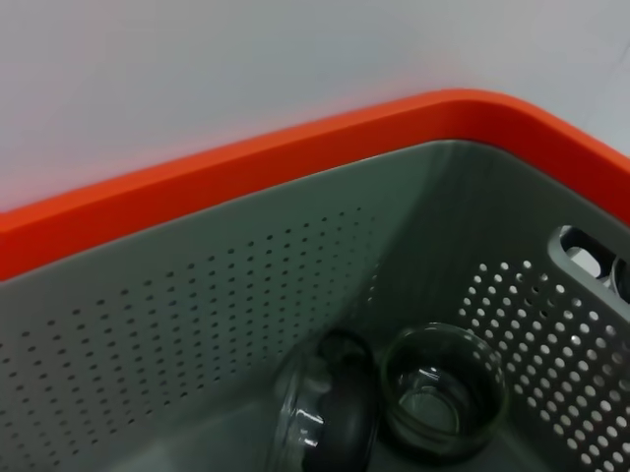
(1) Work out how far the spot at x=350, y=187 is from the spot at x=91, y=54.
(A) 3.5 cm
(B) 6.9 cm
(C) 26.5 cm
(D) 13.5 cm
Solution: D
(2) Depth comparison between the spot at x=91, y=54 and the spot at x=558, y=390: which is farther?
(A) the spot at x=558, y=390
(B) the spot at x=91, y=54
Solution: A
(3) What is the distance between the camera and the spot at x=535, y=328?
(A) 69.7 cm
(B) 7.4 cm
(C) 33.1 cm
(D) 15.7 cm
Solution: C
